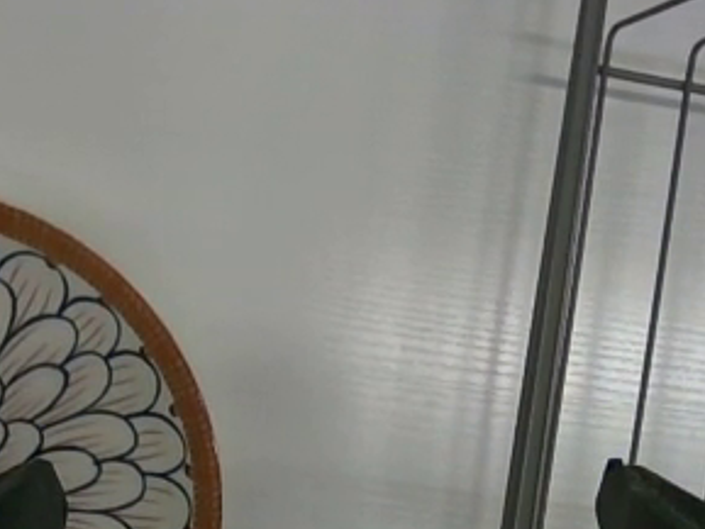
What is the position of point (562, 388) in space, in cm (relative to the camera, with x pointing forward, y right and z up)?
(34.8, 7.7, -4.6)

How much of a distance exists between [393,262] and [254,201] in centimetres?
5.3

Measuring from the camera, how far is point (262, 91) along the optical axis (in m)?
0.343

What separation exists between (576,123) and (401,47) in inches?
2.69

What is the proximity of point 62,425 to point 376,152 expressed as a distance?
0.475 ft

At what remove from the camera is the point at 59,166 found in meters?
0.334

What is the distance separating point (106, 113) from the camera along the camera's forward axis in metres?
0.337

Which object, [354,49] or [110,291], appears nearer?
[110,291]

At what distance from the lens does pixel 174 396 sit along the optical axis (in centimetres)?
30.9

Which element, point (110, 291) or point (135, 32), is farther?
point (135, 32)

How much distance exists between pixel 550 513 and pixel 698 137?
15.0 centimetres

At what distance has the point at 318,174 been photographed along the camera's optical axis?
1.125 feet

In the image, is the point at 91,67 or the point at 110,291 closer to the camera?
the point at 110,291

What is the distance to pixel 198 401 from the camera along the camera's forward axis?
306 mm

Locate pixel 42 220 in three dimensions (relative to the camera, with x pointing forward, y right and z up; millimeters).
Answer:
(306, -98, 13)

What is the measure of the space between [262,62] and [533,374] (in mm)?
147

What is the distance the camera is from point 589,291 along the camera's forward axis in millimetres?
351

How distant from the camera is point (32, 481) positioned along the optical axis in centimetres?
13.2

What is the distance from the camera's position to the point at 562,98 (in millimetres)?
353

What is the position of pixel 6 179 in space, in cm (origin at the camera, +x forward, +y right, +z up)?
(33.2, -11.8, 2.8)

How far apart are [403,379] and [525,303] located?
0.052 meters
